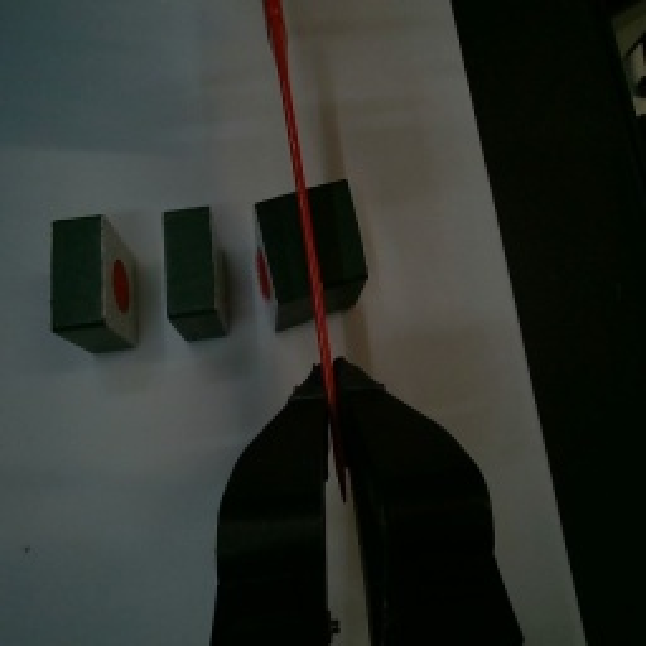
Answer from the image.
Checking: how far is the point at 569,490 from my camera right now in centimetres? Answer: 18.9cm
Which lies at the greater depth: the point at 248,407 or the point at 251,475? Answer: the point at 248,407
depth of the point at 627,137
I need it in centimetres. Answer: 22.3cm
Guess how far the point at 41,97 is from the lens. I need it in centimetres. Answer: 19.8cm
